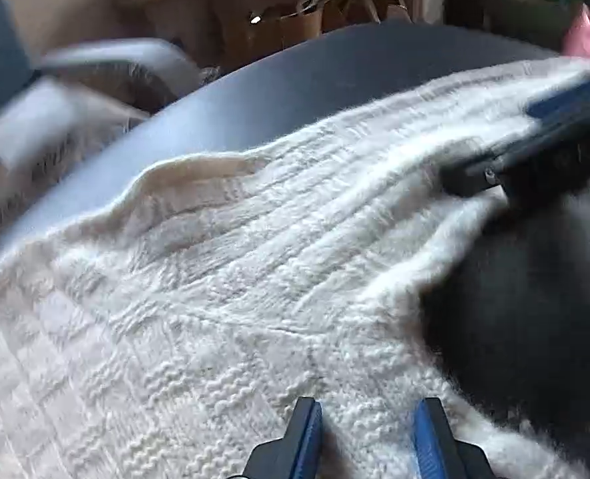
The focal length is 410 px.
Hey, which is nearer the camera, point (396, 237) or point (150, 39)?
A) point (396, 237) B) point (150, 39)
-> A) point (396, 237)
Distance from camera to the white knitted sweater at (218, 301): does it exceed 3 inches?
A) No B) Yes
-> B) Yes
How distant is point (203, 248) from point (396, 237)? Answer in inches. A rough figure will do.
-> 3 inches.
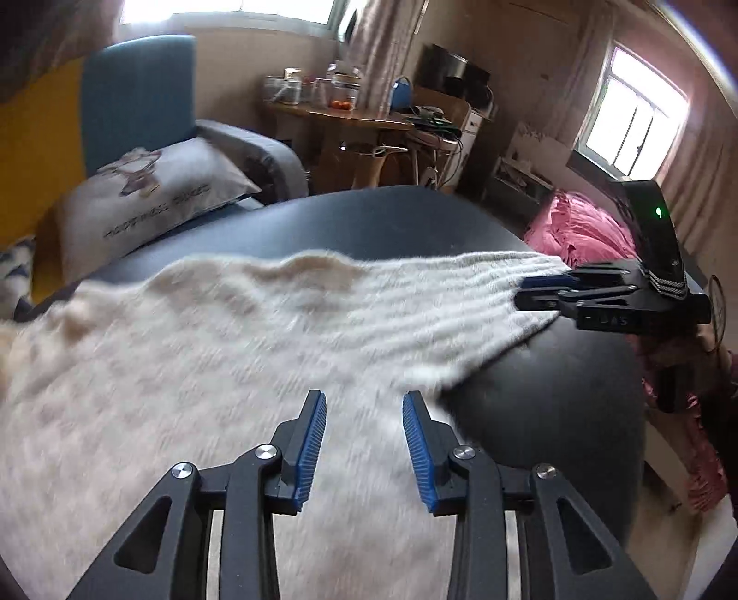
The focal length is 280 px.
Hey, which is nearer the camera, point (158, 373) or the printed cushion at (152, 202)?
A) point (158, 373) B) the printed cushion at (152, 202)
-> A) point (158, 373)
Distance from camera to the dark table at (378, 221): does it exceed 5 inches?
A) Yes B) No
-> A) Yes
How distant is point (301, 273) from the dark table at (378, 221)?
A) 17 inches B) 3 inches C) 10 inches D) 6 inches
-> D) 6 inches
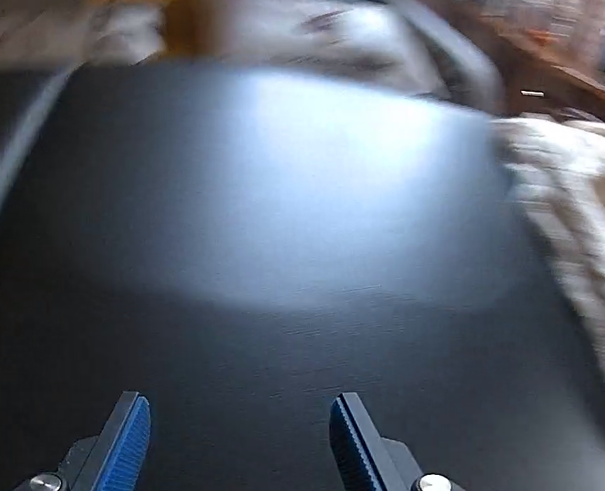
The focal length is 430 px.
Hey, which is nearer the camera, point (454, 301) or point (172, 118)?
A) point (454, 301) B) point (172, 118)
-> A) point (454, 301)
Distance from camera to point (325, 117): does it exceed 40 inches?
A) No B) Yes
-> A) No
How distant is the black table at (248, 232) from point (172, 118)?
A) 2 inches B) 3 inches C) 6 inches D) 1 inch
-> C) 6 inches
